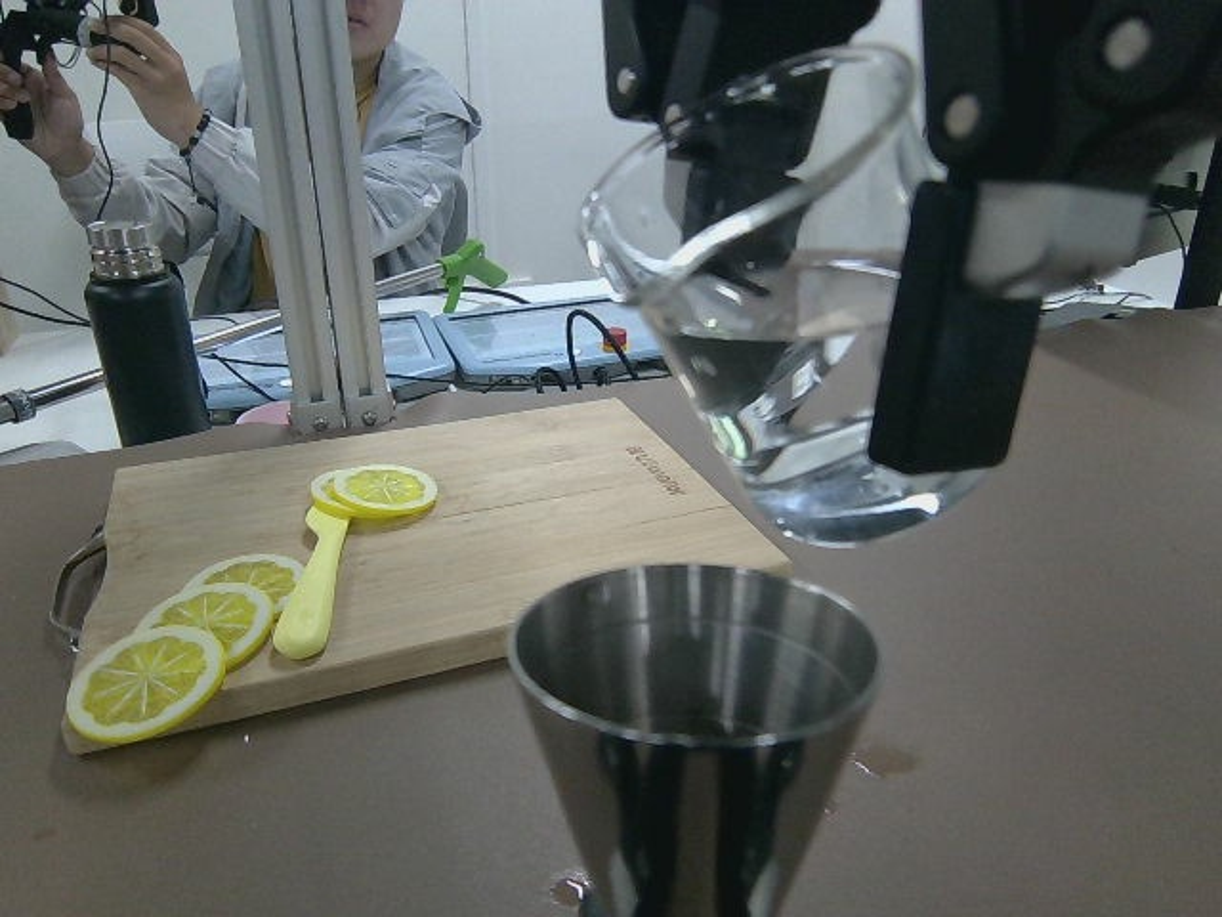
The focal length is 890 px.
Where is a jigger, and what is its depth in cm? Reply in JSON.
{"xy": [697, 696], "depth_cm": 19.2}
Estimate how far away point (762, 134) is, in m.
0.125
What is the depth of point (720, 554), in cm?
45.8
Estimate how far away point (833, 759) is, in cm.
15.2
